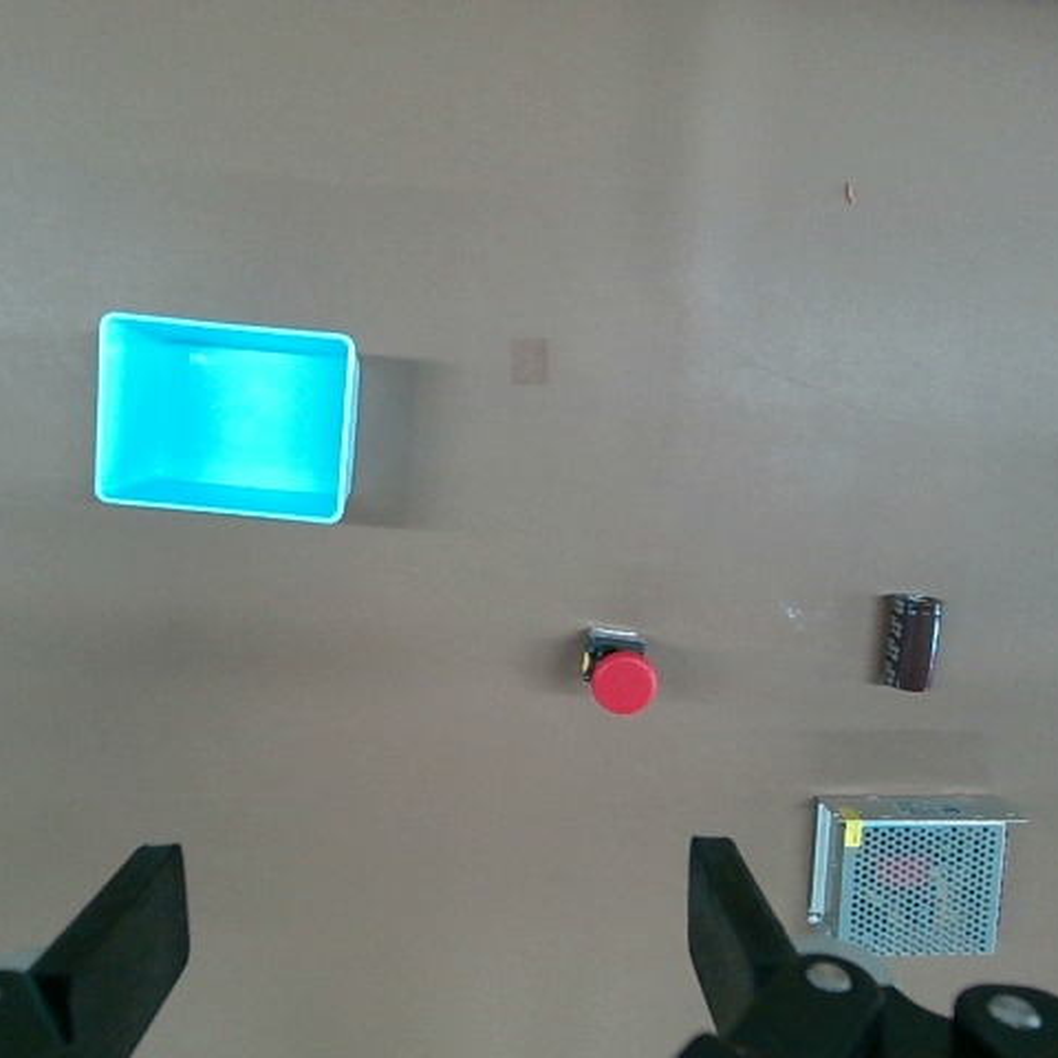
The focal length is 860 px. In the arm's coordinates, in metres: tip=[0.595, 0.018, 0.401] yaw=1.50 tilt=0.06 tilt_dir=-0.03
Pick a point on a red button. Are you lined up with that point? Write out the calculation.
Red button: at (624, 677)
Spot straight below the gripper: (479, 540)
Error right in the picture ≈ 0.086 m
Error up in the picture ≈ -0.073 m
Picture right, in the arm's axes = (cos(yaw), sin(yaw)) = (cos(1.50), sin(1.50)) = (0.071, 0.997)
Picture up, in the arm's axes = (-sin(yaw), cos(yaw)) = (-0.997, 0.071)
Move = error right × picture right + error up × picture up = 0.086 × (0.071, 0.997) + (-0.073) × (-0.997, 0.071) = (0.079, 0.081) m
New position = tip + move = (0.595, 0.018) + (0.079, 0.081) = (0.674, 0.099) m
Length of the move = √(0.079² + 0.081²) = 0.113 m
Lined up (within 0.02 m)? 0.113 ≥ 0.02, so no
